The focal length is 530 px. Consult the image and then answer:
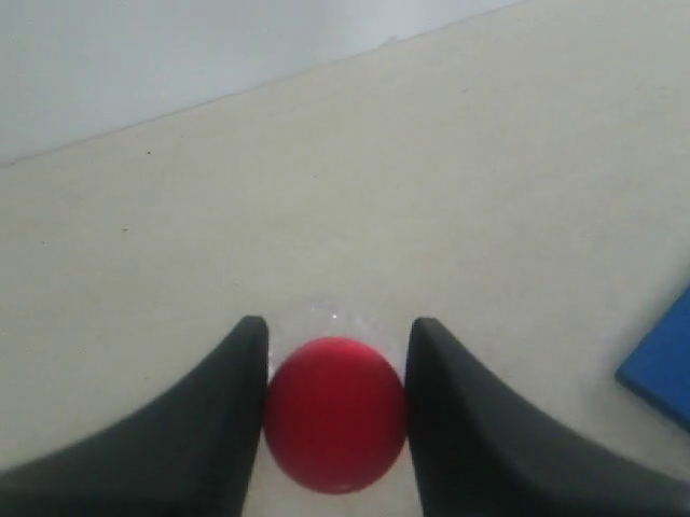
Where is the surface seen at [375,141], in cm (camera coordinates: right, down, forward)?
(3.2, -9.1, 52.3)

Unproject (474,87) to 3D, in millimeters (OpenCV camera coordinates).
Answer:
(143, -158, 576)

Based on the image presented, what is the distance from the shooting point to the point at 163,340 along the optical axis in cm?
38.6

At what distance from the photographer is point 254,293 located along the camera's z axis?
40.8 centimetres

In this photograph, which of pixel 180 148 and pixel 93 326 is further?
pixel 180 148

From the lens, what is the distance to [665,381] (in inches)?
12.82

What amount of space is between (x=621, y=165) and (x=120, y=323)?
440 millimetres

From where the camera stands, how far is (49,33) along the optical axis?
0.451 metres

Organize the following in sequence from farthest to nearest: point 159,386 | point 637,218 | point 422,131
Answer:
point 422,131 > point 637,218 > point 159,386

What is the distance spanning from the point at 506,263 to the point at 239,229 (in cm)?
22.0

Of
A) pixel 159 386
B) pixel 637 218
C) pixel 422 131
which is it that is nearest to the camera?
pixel 159 386

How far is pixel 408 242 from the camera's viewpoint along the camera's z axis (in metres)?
0.432

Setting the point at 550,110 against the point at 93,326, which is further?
the point at 550,110

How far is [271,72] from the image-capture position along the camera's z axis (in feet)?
1.899

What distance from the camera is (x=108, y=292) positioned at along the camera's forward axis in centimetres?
42.0

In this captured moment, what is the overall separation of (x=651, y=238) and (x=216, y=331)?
341mm

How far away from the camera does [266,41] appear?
55.3cm

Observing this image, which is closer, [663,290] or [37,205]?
[663,290]

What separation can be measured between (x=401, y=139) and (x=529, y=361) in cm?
25.5

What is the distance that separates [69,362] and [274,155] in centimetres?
25.2

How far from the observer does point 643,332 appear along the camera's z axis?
362 millimetres

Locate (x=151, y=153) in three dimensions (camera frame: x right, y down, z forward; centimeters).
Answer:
(-19.1, -8.0, 53.2)

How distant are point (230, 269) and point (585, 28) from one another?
0.519 meters
